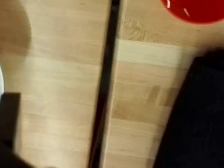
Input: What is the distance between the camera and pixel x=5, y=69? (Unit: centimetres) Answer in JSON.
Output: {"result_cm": 51.0}
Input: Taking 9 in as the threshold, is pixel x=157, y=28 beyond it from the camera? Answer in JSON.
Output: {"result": true}
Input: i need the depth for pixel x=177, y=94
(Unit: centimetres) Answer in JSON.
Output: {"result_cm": 50.1}
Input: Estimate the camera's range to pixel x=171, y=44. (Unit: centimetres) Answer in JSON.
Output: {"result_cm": 48.7}
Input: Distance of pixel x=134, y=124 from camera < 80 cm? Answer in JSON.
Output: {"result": true}
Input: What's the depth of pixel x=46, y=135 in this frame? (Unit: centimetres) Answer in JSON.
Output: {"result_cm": 54.7}
